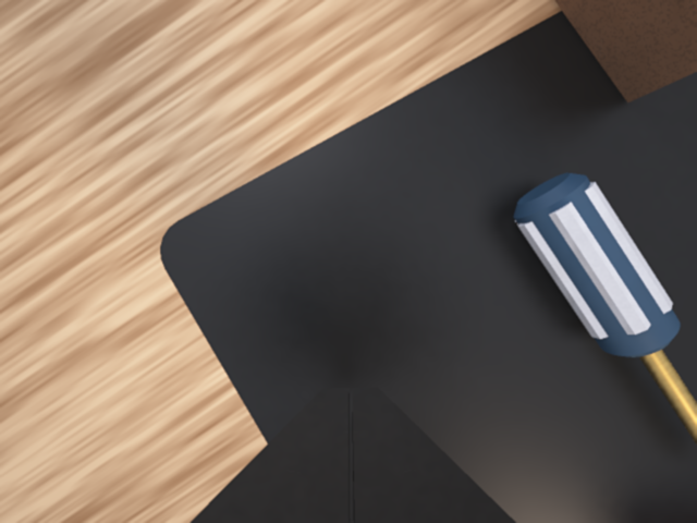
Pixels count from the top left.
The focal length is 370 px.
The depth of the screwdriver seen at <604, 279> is 0.10 m.
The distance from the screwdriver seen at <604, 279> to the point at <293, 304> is 0.09 m.
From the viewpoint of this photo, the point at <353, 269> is 0.12 m away.
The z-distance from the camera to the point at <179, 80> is 0.12 m.
